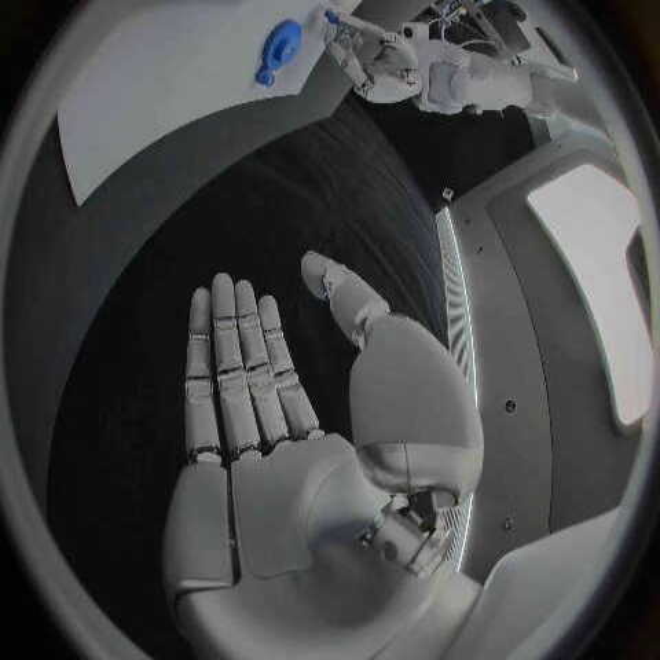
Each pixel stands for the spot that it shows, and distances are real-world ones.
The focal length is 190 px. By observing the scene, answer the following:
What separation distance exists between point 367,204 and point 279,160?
0.536 meters

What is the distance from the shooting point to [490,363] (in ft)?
3.175

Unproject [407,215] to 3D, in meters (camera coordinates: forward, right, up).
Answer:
(1.255, 0.649, 0.712)

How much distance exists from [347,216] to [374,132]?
116.3 cm

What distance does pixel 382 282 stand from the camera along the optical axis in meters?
0.896

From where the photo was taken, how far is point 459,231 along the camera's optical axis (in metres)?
1.493

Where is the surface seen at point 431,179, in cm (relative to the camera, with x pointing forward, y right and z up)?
(158.5, 117.5, 132.4)

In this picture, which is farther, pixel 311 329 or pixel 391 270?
pixel 391 270

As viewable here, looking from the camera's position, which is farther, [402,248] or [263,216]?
[402,248]

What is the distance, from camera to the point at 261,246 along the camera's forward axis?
1.896ft

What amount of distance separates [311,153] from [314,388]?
0.910 meters

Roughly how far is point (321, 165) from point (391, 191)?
0.645m

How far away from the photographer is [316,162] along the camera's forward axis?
2.626ft

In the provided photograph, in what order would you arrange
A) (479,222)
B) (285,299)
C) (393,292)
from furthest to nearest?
1. (479,222)
2. (393,292)
3. (285,299)

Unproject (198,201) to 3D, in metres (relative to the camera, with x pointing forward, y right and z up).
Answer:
(0.466, -0.413, 0.335)

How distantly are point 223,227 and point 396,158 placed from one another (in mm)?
1755

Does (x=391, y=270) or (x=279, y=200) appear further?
(x=391, y=270)

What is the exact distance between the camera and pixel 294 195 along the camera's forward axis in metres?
0.690

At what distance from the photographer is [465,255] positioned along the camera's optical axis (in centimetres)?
137.9

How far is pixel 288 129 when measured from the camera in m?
0.335

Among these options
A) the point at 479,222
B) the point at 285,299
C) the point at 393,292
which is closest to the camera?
the point at 285,299

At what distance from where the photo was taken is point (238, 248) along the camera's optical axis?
53.0cm

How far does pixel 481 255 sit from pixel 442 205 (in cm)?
84.4
